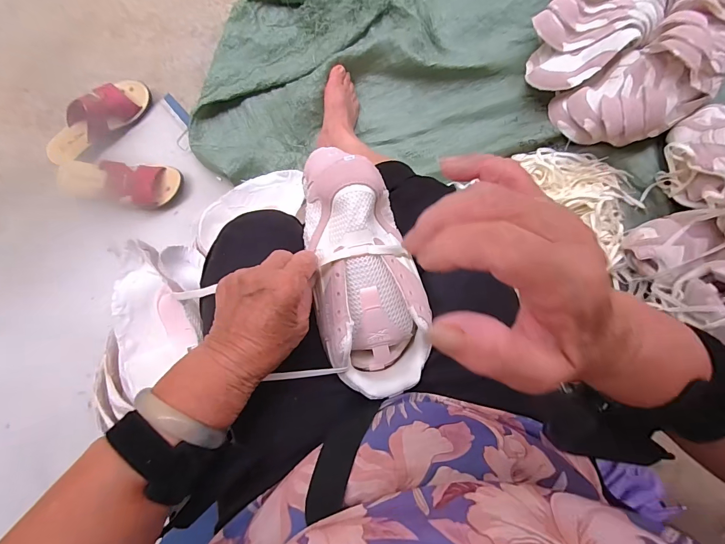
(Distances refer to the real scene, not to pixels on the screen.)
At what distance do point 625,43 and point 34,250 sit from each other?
1.194 m

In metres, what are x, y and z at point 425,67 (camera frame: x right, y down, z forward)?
(0.125, -0.408, 0.754)

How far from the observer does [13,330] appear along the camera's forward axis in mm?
752

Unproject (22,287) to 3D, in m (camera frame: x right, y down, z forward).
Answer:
(-0.680, 0.032, 0.755)

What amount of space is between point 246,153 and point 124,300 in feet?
1.238

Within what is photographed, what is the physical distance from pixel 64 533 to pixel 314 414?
181 mm

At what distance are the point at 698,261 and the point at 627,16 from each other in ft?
1.489

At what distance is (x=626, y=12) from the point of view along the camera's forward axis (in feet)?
2.225

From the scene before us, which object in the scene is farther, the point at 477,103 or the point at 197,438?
the point at 477,103

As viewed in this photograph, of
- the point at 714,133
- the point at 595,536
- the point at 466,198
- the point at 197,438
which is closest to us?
the point at 466,198

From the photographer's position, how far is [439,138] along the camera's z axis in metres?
0.778

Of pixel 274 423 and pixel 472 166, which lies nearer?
pixel 472 166

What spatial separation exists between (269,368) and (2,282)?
808mm

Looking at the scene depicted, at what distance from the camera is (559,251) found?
5.69 inches

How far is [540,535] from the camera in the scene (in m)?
0.192

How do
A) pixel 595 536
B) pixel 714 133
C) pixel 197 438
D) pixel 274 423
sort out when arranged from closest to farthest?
pixel 595 536 < pixel 197 438 < pixel 274 423 < pixel 714 133

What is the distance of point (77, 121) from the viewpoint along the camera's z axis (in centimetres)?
73.5

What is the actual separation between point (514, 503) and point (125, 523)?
0.737 ft

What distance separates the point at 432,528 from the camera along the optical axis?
0.205m

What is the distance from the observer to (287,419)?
32.8cm

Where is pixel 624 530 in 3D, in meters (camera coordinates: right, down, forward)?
(0.135, 0.134, 0.195)

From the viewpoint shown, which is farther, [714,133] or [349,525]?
[714,133]

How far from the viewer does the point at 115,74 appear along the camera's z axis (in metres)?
0.779
